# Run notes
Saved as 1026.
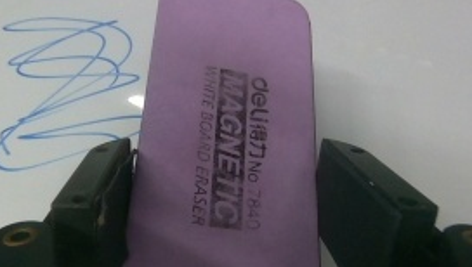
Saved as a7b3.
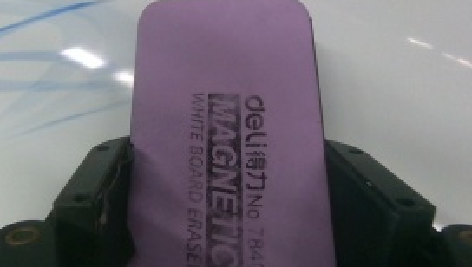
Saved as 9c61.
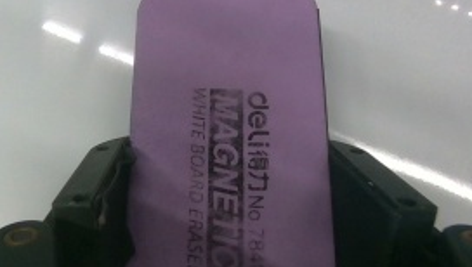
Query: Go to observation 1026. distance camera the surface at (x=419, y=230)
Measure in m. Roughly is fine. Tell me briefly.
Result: 0.07 meters.
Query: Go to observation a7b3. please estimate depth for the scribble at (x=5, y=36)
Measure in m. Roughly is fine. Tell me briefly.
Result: Approximately 0.14 meters.
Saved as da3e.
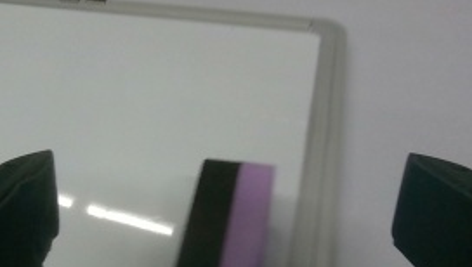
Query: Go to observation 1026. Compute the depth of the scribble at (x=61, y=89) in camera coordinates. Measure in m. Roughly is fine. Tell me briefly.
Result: Looks like 0.19 meters.
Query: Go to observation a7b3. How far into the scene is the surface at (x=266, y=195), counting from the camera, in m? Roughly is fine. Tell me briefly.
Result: Roughly 0.08 meters.
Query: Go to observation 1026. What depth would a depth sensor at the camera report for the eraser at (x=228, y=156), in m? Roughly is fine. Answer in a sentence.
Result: It's 0.09 meters away.
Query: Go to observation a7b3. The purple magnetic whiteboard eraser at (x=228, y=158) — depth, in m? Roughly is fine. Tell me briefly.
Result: 0.09 meters from the camera.
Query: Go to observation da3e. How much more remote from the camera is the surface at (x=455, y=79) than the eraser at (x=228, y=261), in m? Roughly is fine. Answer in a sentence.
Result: That's about 0.14 meters.
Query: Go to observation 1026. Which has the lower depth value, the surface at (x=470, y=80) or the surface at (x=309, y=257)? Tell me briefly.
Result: Should be the surface at (x=309, y=257).
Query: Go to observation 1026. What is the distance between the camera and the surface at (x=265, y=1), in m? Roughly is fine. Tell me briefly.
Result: Looks like 0.11 meters.
